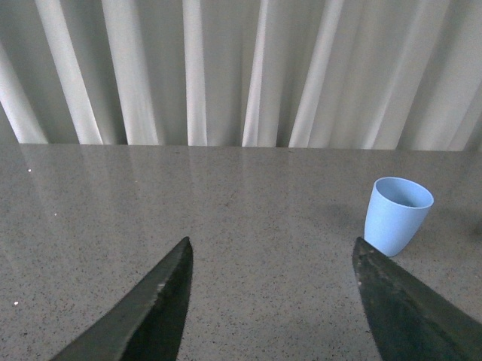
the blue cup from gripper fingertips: 0.343 meters
